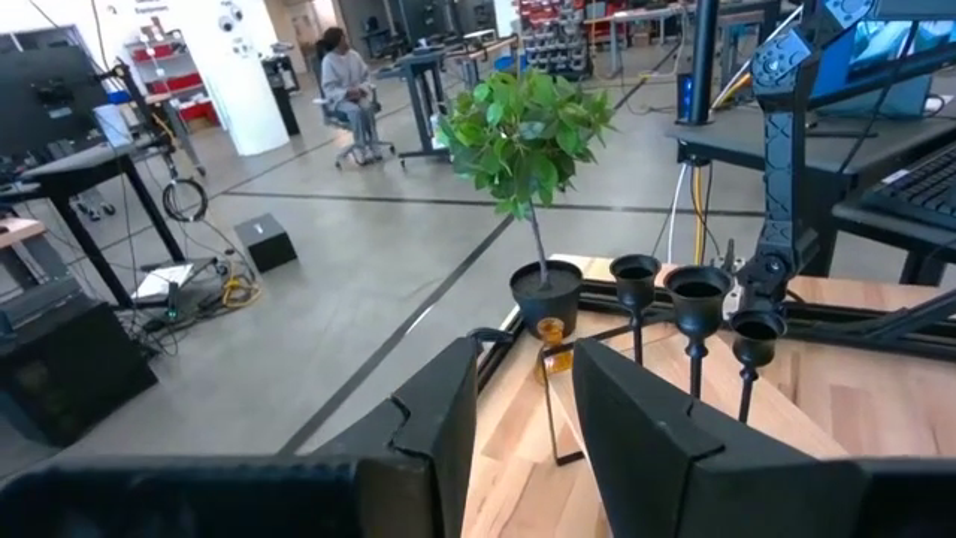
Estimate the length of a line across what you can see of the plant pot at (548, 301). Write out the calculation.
Physical size ≈ 10.1 cm
Edges: (516, 300), (579, 297)
Size in pixels = sqrt((579 - 516)^2 + (300 - 297)^2) = 63 px
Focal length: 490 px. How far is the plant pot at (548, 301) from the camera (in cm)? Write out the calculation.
Distance = focal length * physical size / size in pixels = 490 * 10.1 / 63 = 78.6 cm
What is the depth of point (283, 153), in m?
5.826
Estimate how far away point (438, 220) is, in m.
3.523
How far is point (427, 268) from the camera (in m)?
2.949
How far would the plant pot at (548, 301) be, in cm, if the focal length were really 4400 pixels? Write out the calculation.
Distance = focal length * physical size / size in pixels = 4400 * 10.1 / 63 = 705.4 cm
